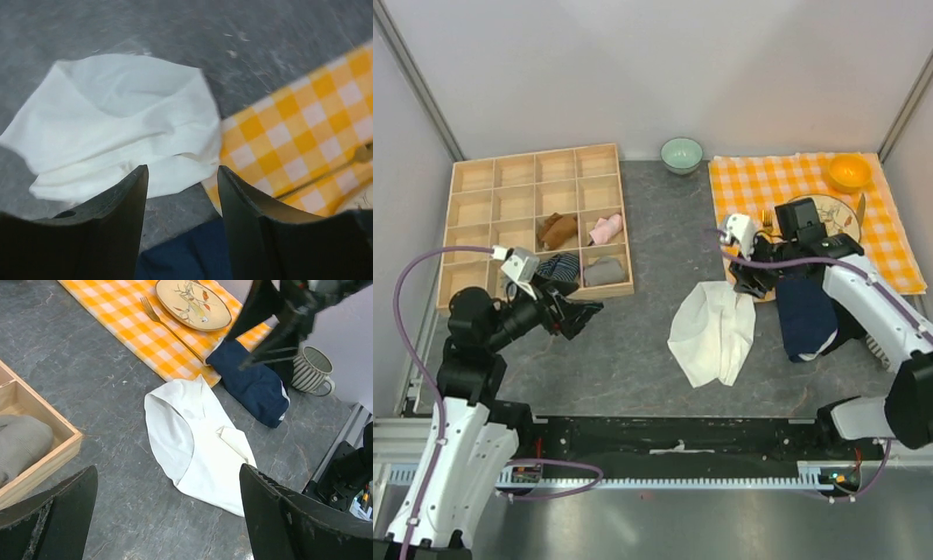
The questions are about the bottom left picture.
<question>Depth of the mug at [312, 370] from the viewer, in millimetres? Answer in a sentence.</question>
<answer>The camera sees the mug at [312, 370] at a depth of 610 millimetres.</answer>
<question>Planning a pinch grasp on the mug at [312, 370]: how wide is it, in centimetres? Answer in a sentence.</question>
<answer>The real-world width of the mug at [312, 370] is close to 8.1 centimetres.</answer>
